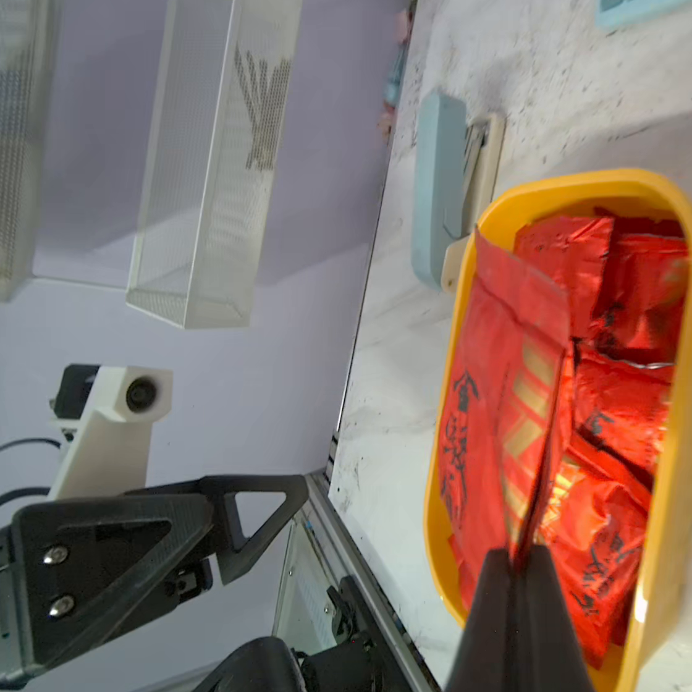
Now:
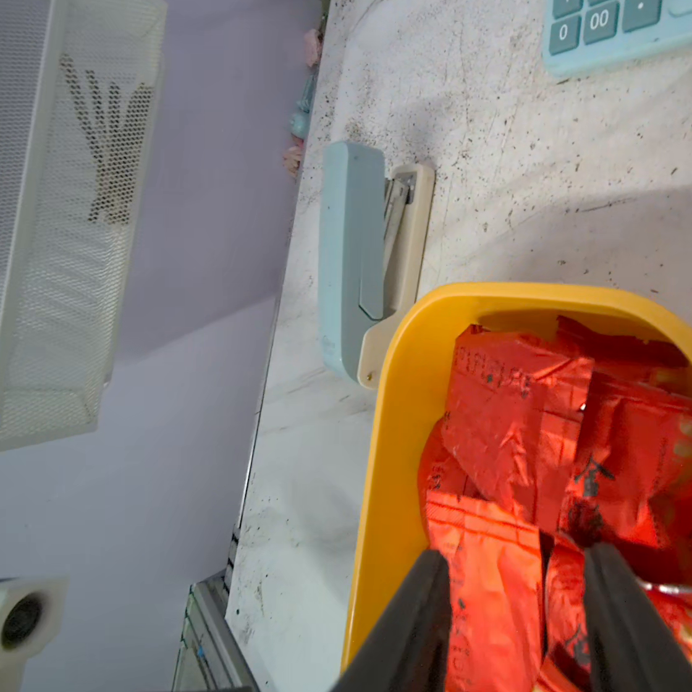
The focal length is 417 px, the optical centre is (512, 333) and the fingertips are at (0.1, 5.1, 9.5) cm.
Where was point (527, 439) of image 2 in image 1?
[567, 280]
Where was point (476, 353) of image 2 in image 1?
[531, 234]
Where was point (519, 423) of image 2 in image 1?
[561, 269]
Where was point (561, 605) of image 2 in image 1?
[583, 396]
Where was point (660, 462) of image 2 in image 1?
[654, 287]
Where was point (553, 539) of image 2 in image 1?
[584, 353]
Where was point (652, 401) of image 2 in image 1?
[653, 250]
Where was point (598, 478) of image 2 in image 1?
[614, 312]
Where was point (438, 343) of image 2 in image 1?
[504, 237]
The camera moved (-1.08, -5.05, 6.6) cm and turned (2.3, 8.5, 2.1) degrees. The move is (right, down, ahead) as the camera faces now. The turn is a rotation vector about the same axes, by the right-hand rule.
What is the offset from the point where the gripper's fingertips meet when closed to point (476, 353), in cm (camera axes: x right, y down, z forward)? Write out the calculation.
Match in image 1: (531, 234)
Lens distortion: small, but non-square pixels can throw off triangulation
Depth ≈ 17.3 cm
Right of the camera = (x − centre x) × depth ÷ focal length = (476 − 512) × 17.3 ÷ 417 = -1.5 cm
Down from the camera = (y − centre y) × depth ÷ focal length = (353 − 333) × 17.3 ÷ 417 = 0.8 cm
From the fingertips = (right, down, depth) − fingertips = (-1.5, 0.8, 17.3) − (0.1, 5.1, 9.5) = (-1.6, -4.3, 7.8) cm
Is that point where the fingertips would close? no
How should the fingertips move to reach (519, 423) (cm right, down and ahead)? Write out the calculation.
Match in image 1: (561, 269)
Lens distortion: small, but non-square pixels can throw off triangulation
Depth ≈ 14.3 cm
Right of the camera ≈ 0.2 cm
Down from the camera ≈ 2.9 cm
From the fingertips = (right, down, depth) − fingertips = (0.2, 2.9, 14.3) − (0.1, 5.1, 9.5) = (0.1, -2.2, 4.8) cm
Is that point where the fingertips would close? no
